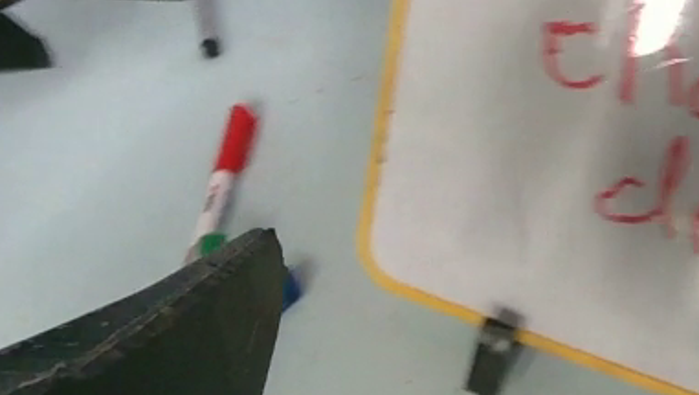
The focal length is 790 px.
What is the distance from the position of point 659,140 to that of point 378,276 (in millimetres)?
134

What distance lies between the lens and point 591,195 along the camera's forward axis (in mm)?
281

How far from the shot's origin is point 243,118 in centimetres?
42.7

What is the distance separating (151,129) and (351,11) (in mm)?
128

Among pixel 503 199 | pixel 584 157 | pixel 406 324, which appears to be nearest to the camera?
pixel 584 157

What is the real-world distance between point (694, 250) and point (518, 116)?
0.081 m

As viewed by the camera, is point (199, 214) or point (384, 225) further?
point (199, 214)

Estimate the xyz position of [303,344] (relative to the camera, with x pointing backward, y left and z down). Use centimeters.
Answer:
(-35.7, 1.8, 6.3)

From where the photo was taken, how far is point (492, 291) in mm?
313

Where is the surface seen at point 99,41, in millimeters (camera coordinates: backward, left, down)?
(-498, 143, -93)

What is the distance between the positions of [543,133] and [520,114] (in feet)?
0.037

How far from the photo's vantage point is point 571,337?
300mm

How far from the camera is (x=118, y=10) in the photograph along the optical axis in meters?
0.511

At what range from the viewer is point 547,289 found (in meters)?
0.300

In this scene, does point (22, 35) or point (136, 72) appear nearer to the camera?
point (22, 35)

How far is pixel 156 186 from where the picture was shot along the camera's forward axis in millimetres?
426

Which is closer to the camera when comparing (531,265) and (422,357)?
(531,265)

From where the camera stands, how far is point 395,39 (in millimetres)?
307

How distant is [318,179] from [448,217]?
0.105 meters

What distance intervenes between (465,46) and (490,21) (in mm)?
14

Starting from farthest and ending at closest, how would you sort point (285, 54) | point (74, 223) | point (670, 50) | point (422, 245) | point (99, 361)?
point (285, 54), point (74, 223), point (422, 245), point (670, 50), point (99, 361)

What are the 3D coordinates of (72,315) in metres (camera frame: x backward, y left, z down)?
(-0.397, 0.124, 0.053)

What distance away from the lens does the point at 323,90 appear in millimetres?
435
